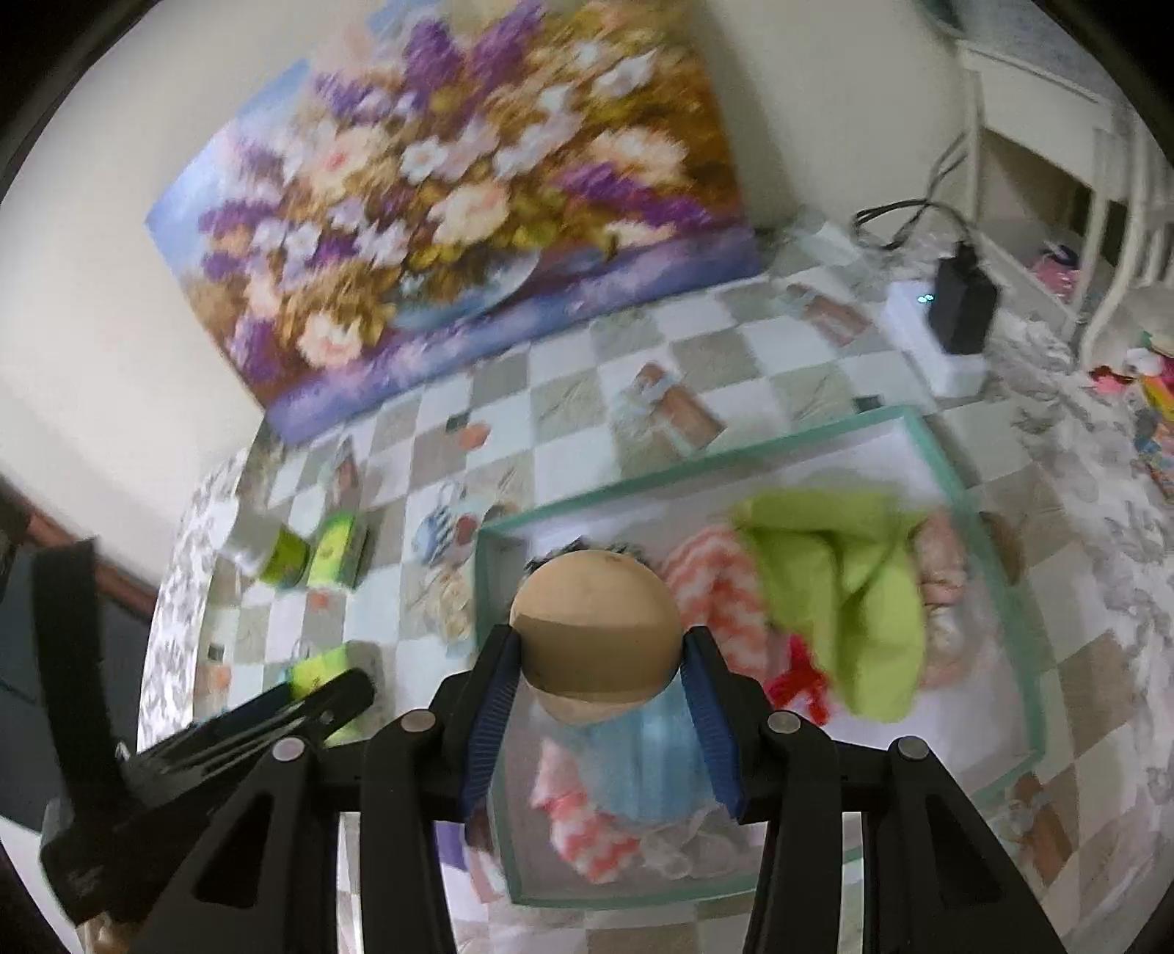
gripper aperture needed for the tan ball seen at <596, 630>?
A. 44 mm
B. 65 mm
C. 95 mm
A
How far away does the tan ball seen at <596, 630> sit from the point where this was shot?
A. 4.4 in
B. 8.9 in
A
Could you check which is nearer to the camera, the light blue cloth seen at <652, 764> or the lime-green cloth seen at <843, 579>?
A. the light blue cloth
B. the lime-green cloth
A
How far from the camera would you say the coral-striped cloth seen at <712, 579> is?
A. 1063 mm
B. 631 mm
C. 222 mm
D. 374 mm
C
